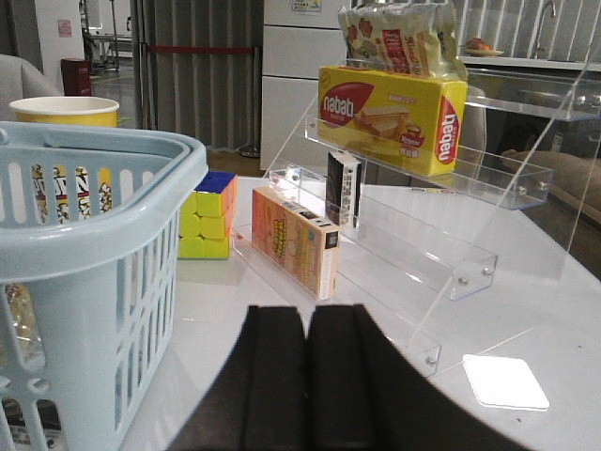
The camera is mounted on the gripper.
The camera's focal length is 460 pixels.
Question: From where this photo was taken, how far away is point (333, 315), in inches? Number only.
Answer: 4.2

Question: How distant is point (159, 162) from point (598, 290), in inches? Number only.
Answer: 21.1

Question: What's the straight distance from point (464, 353) over to point (70, 434), in inches? Number only.
Answer: 13.2

Question: How far away from the viewer does point (33, 107) sit, in inches? Number only.
Answer: 21.9

Question: What is the true 3D distance from point (333, 315) to point (423, 147), in inches? Number only.
Answer: 15.4

Question: For this image, determine the depth of point (423, 147). [inches] Number only.
Answer: 18.4

Question: Estimate the camera's range to point (159, 162). [inches] Number only.
Answer: 15.4

Question: Which one is closer up, point (598, 290) or point (70, 434)?
Answer: point (70, 434)

